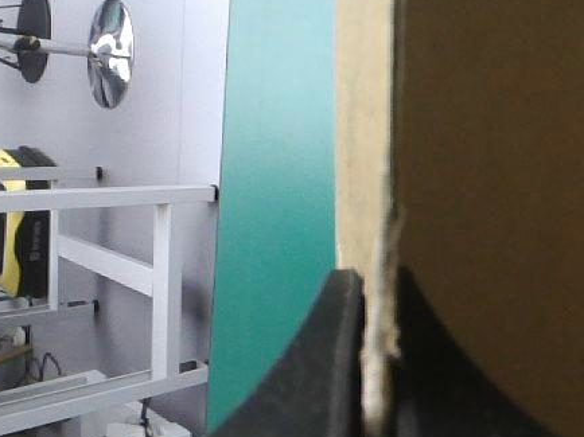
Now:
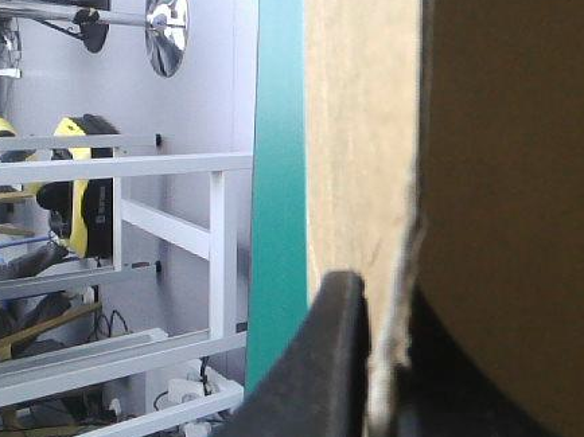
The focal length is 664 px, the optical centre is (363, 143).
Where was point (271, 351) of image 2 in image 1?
[236, 379]
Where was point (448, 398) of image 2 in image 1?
on the gripper
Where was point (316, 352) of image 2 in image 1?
on the gripper
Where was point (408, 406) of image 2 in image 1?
on the gripper
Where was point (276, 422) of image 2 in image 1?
on the gripper
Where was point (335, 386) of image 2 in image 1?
on the gripper
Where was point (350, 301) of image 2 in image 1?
on the gripper
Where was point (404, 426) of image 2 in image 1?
on the gripper
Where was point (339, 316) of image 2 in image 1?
on the gripper
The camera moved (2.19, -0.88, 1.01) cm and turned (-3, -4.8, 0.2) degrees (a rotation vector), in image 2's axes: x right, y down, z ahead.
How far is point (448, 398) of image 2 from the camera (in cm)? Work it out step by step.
In image 1: it moves with the camera, so can't triangulate
Depth by eye ≈ 7.6 cm
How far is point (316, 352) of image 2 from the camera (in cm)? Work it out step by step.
In image 1: it moves with the camera, so can't triangulate
Depth by eye ≈ 8.7 cm
